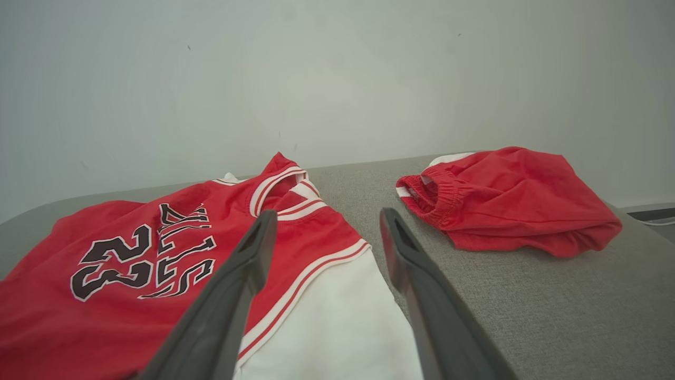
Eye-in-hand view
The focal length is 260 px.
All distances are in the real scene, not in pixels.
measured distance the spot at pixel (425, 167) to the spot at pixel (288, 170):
225 mm
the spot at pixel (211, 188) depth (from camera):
368 mm
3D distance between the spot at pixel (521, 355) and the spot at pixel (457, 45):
552 mm
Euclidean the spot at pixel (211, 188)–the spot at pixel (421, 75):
467 mm
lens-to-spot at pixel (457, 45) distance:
520 mm
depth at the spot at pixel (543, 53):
520 mm
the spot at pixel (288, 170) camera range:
355 mm
